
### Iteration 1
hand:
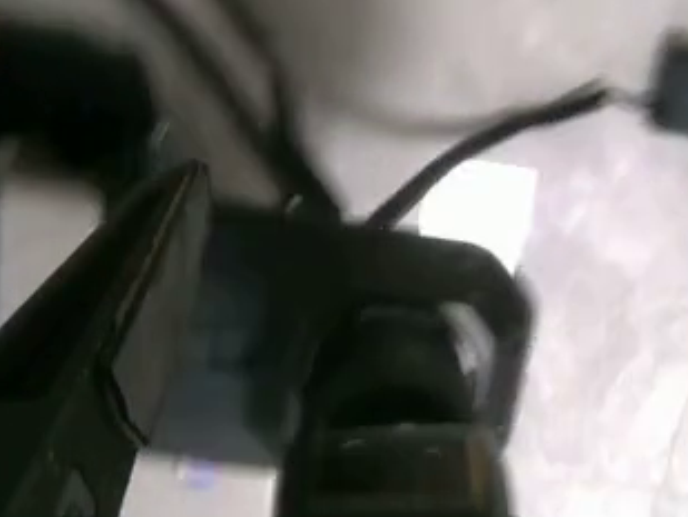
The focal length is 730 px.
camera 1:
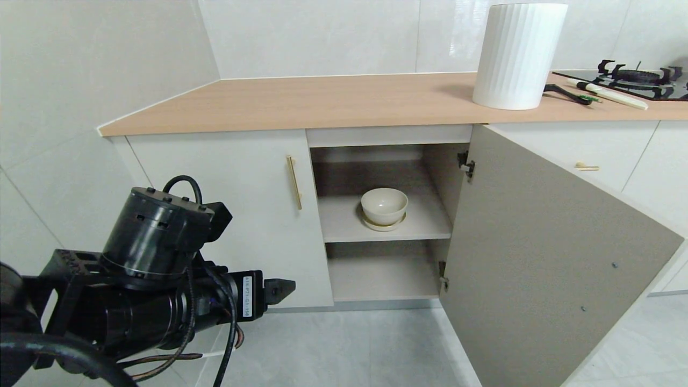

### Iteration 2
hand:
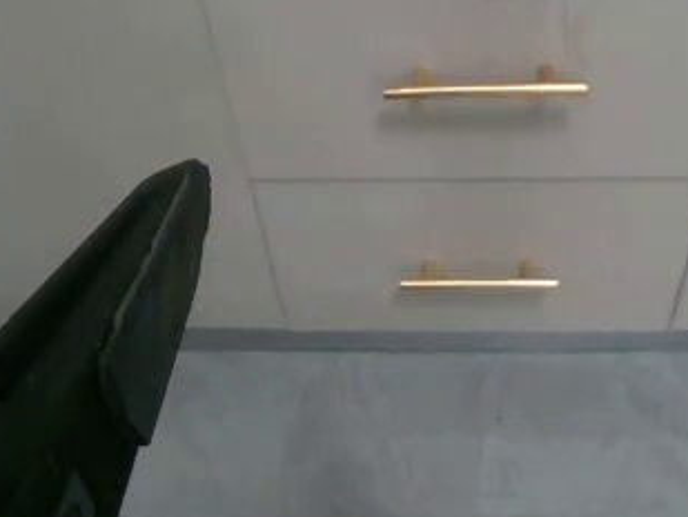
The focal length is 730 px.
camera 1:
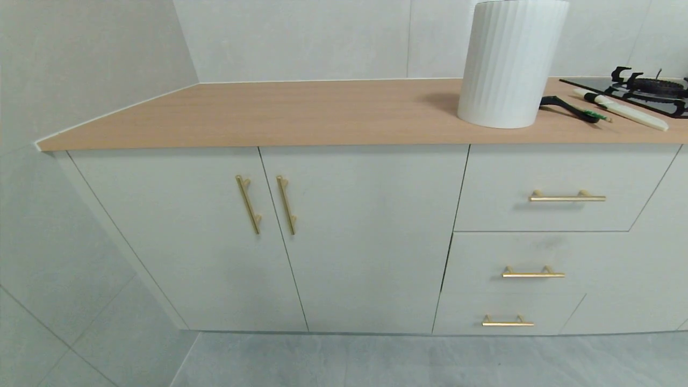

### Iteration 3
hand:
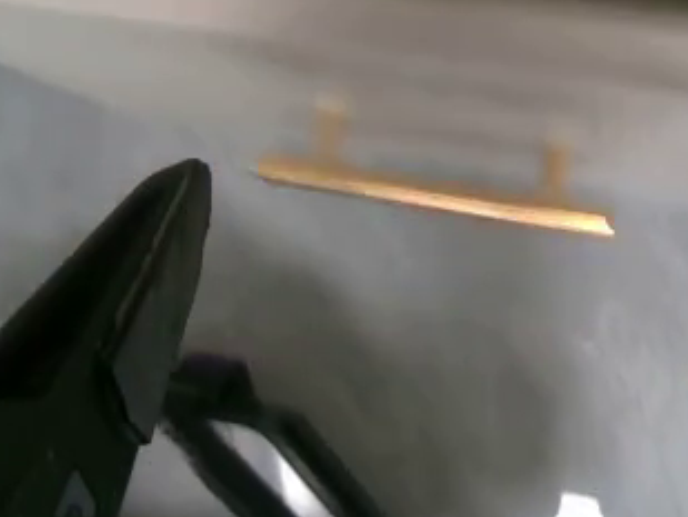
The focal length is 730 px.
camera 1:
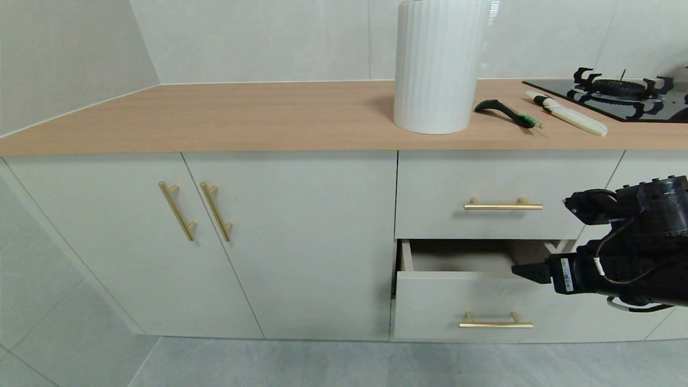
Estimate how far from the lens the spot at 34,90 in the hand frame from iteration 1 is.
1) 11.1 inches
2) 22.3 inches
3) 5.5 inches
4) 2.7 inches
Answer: 2)
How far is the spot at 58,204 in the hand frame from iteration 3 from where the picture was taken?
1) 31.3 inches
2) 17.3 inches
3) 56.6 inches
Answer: 1)
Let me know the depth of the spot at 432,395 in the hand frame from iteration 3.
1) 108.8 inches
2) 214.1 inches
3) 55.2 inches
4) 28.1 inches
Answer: 4)
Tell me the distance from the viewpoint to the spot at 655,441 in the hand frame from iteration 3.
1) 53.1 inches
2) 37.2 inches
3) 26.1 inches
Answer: 3)
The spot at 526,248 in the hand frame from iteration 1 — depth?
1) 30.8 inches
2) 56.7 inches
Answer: 1)
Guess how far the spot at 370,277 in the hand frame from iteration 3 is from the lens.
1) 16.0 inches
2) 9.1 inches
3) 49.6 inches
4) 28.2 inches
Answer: 4)
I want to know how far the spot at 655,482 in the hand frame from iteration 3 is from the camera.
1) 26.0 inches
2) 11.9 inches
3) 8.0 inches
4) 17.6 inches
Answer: 1)
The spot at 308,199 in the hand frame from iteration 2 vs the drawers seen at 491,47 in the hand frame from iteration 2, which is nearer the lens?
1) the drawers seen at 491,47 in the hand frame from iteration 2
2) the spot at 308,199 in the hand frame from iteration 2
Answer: 1)
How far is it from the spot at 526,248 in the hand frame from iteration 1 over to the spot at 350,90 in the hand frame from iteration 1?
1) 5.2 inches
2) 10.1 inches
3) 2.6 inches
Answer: 2)
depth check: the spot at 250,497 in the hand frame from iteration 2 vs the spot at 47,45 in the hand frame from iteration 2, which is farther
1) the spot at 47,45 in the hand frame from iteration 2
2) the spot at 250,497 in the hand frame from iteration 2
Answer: 2)
